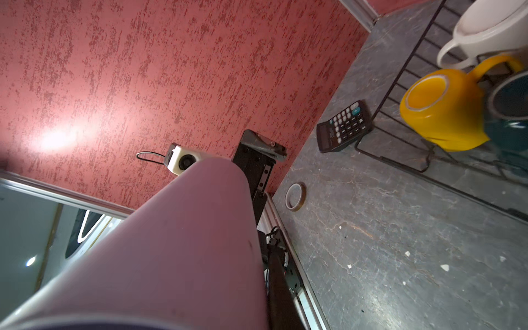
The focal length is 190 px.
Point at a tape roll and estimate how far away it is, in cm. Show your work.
Position in the image: (297, 186)
Edges: (290, 210), (300, 182)
Apparent span = √((300 - 290)² + (210 - 182)²) = 30 px
Physical span ≈ 9.7 cm
Depth = focal length · physical span / apparent span = 190 · 9.7 / 30 = 61.4 cm
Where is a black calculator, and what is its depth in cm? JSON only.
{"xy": [349, 125], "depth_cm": 51.9}
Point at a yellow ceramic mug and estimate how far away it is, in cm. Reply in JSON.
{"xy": [440, 106], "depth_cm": 24.0}
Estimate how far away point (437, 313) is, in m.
0.259
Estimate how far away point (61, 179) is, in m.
0.645
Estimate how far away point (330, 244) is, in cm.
45.0
